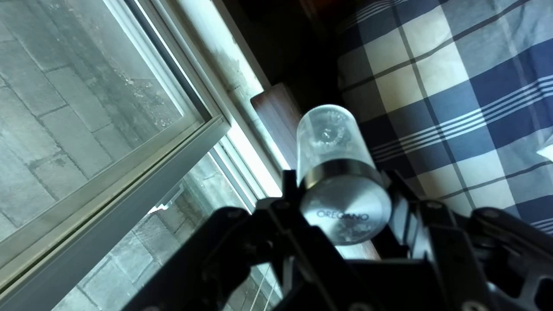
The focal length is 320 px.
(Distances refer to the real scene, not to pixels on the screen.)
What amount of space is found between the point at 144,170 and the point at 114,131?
10.5 cm

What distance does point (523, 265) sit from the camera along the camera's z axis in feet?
0.337

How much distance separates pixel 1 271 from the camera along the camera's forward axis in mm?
259

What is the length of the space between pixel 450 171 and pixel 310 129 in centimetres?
60.5

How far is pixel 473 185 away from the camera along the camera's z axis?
68.5 cm

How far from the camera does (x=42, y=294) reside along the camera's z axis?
24.5 cm

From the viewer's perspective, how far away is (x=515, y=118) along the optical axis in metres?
0.597

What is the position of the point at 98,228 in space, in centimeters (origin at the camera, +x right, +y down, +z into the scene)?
(-16.7, 6.6, 29.3)

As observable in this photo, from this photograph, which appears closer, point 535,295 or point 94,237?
point 535,295

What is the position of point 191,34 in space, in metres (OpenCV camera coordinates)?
(-0.141, -0.198, 0.513)

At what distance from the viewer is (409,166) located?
2.283 ft

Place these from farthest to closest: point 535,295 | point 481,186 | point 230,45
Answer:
point 481,186 > point 230,45 > point 535,295

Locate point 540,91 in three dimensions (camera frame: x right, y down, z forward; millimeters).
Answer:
(470, -118, 570)

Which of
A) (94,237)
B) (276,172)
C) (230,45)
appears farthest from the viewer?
(276,172)

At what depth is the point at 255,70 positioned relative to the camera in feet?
1.738

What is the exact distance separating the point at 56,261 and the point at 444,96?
64.4cm

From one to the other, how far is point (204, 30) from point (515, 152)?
2.070ft

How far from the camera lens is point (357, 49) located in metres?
0.690

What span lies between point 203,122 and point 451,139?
1.605ft

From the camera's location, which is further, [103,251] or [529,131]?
[529,131]

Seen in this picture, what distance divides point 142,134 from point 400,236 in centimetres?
41.5

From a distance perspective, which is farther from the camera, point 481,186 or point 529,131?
point 481,186

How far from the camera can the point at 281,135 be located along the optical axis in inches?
19.59
